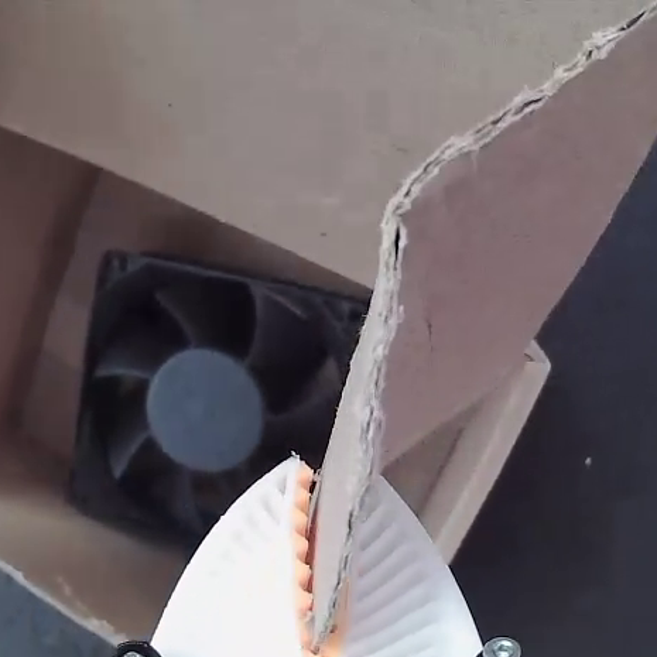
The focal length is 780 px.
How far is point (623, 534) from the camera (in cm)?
25.6
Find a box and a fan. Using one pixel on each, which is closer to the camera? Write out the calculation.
Box: pixel (246, 134), depth ≈ 17.5 cm
Fan: pixel (215, 368), depth ≈ 25.0 cm
Compare the depths: 17.5 < 25.0
Answer: box
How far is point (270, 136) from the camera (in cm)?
17.3
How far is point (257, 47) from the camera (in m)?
0.161
